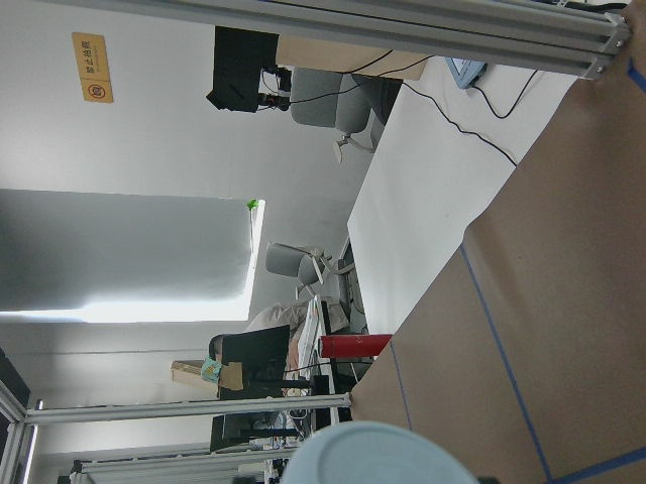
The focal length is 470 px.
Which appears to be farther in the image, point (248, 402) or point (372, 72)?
point (248, 402)

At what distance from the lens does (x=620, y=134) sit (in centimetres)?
52.7

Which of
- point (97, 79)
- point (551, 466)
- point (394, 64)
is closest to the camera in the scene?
point (551, 466)

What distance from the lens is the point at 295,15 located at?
43.8 cm

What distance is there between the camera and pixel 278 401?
4.570 feet

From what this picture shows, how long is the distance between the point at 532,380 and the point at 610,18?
1.534ft

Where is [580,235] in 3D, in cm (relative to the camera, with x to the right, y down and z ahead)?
(31.9, -0.6, 58.0)

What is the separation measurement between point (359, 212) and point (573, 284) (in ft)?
3.829

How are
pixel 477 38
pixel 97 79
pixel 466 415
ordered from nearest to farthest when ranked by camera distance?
1. pixel 477 38
2. pixel 466 415
3. pixel 97 79

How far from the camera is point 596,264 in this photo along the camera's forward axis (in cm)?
55.7

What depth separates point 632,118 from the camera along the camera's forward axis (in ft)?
1.679

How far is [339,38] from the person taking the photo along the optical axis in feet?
1.525

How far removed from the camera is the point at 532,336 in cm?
66.2

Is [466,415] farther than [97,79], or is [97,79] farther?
[97,79]

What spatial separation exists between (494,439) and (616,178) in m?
0.446

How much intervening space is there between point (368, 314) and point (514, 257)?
937mm

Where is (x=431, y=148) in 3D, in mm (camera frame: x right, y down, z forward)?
(274, -235, 1192)

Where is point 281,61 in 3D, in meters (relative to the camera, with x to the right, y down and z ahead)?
(-0.109, -0.455, 1.180)

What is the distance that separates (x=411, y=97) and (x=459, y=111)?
278 millimetres

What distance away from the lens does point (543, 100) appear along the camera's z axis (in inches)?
31.38

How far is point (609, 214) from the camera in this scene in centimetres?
53.9

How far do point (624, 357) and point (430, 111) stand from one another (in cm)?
82.9

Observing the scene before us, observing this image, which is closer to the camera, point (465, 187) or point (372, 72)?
point (465, 187)
